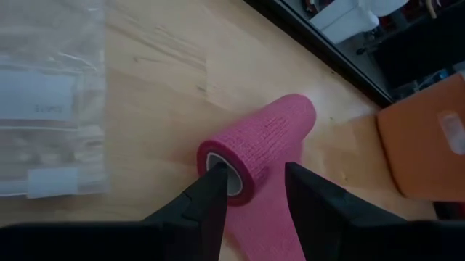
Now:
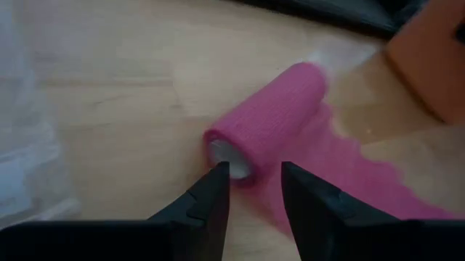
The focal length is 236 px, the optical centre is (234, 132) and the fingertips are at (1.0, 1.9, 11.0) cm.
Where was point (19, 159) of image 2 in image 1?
[73, 78]
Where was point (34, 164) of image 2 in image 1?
[83, 88]
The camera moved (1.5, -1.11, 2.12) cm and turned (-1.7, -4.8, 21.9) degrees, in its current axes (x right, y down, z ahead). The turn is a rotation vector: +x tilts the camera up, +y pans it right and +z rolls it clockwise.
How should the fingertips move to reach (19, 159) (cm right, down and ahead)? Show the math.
Match in image 1: (73, 78)
Lens distortion: small
Without the rotation = (73, 78) rotated by (1.7, 4.8, -21.9) degrees = (90, 131)
Disparity in x = 90 - 19 = 71 px
Pixels from centre = 90 - 234 = -144 px
Depth = (focal length * move right - pixels from centre * move ahead) / disparity = (236 * 1.5 - (-144) * 2.12) / 71 = (354 - (-305.28)) / 71 = 659.28 / 71 = 9.3 cm
Right of the camera: about -8.6 cm
Down from the camera: about 1.1 cm
From the fingertips = (right, down, depth) - fingertips = (-8.6, 1.1, 9.3) - (1.0, 1.9, 11.0) = (-9.6, -0.8, -1.7) cm
Would the fingertips close on that exact spot? no
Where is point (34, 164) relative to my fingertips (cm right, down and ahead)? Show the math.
Match in image 1: (83, 88)
Lens distortion: small
Without the rotation = (83, 88) rotated by (1.7, 4.8, -21.9) degrees = (102, 136)
Disparity in x = 102 - 34 = 68 px
Pixels from centre = 102 - 234 = -132 px
Depth = (focal length * move right - pixels from centre * move ahead) / disparity = (236 * 1.5 - (-132) * 2.12) / 68 = (354 - (-279.84)) / 68 = 633.84 / 68 = 9.3 cm
Right of the camera = (x - centre x) * depth / focal length = (34 - 234) * 9.3 / 236 = -7.9 cm
Down from the camera = (y - centre y) * depth / focal length = (164 - 132) * 9.3 / 236 = 1.3 cm
From the fingertips = (right, down, depth) - fingertips = (-7.9, 1.3, 9.3) - (1.0, 1.9, 11.0) = (-8.9, -0.6, -1.7) cm
Would the fingertips close on that exact spot? no
